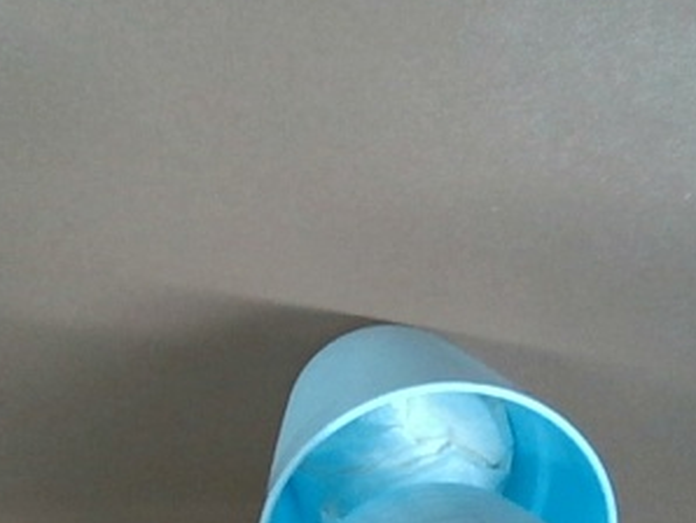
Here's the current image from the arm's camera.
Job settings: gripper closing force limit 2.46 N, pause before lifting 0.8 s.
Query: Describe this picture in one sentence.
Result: A light blue, cup-like container with something pale and shiny inside stands at the bottom of the view against a plain grey-brown surface.
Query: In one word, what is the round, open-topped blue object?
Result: Cup
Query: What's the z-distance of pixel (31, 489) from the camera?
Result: 257mm
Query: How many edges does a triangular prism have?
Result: Nine edges
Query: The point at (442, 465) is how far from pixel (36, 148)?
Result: 137mm
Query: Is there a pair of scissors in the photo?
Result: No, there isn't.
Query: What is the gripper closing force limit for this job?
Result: 2.46 N
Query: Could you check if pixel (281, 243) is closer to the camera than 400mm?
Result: yes
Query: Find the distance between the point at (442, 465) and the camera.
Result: 245mm
